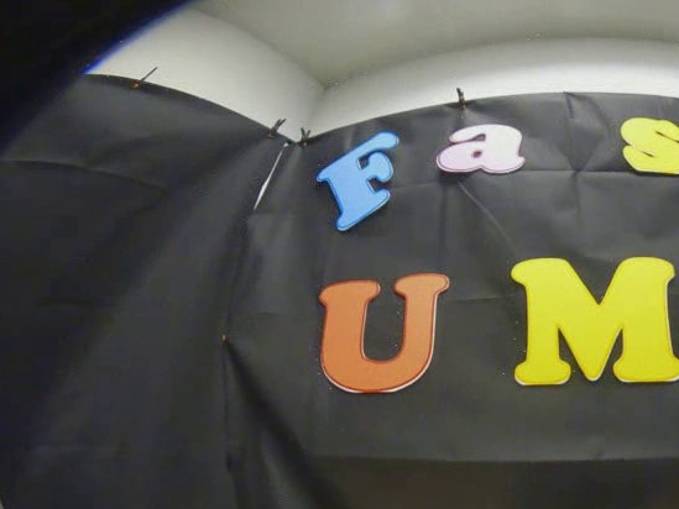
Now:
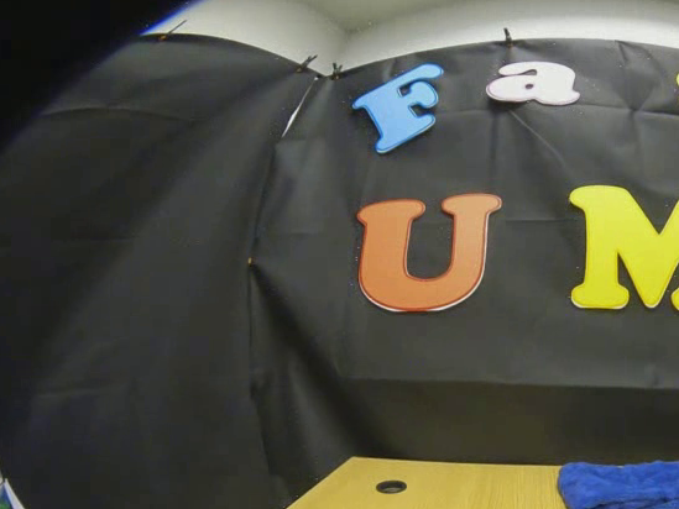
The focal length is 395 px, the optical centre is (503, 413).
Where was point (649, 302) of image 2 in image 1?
[591, 374]
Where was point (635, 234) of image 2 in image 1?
[575, 306]
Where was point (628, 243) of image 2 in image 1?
[569, 317]
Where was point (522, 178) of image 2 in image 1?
[468, 254]
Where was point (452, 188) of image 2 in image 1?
[404, 267]
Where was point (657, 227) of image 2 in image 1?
[597, 298]
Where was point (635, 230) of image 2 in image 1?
[575, 302]
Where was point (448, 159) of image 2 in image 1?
[401, 237]
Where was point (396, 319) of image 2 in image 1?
[355, 400]
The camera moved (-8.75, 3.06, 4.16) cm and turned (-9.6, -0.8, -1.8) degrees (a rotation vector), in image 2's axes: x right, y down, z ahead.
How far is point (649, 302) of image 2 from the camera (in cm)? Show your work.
In image 1: (591, 374)
Lens distortion: too large to triangulate
Depth by eye ≈ 66.0 cm
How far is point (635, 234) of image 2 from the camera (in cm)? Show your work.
In image 1: (575, 306)
Lens distortion: too large to triangulate
Depth by eye ≈ 63.8 cm
